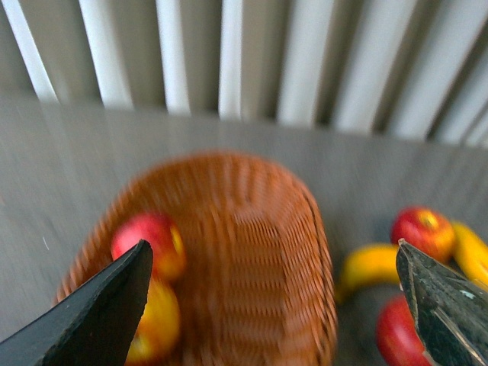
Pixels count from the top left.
Prompt: How far forward must the end effector still travel before its fingertips come level with the apple basket at pixel x=255, y=290?
A. 129 mm
B. 27 mm
C. 13 mm
D. 59 mm
Response: A. 129 mm

Prompt: Teleop check — nudging the hand 400 mm forward, would it still be short of the banana at pixel x=370, y=266?
A. No
B. Yes
Response: A. No

Prompt: Lining up with the banana at pixel x=370, y=266 — what's the left/right and up/down move for the gripper?
A. left: 121 mm / up: 155 mm
B. right: 121 mm / up: 155 mm
C. left: 121 mm / down: 155 mm
D. right: 121 mm / down: 155 mm
Response: D. right: 121 mm / down: 155 mm

Prompt: My camera shows the apple basket at pixel x=255, y=290; should I move up or down in this frame to point straight at it?
A. up
B. down
Response: B. down

